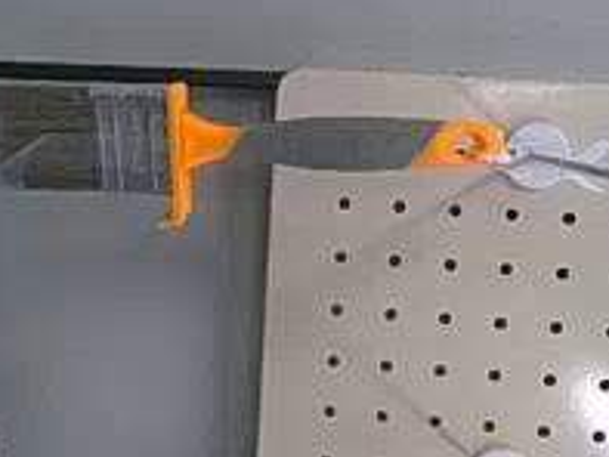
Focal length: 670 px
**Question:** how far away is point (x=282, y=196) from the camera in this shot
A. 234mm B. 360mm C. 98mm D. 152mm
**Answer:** B. 360mm

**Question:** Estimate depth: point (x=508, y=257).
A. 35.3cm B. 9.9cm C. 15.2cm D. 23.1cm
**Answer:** A. 35.3cm

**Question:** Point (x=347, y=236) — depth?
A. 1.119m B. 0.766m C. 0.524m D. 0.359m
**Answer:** D. 0.359m

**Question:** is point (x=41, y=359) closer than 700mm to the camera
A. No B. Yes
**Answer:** B. Yes

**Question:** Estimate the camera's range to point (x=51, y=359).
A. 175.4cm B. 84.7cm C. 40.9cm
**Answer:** C. 40.9cm

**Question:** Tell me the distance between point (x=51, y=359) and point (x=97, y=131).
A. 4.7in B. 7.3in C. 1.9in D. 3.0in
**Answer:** B. 7.3in

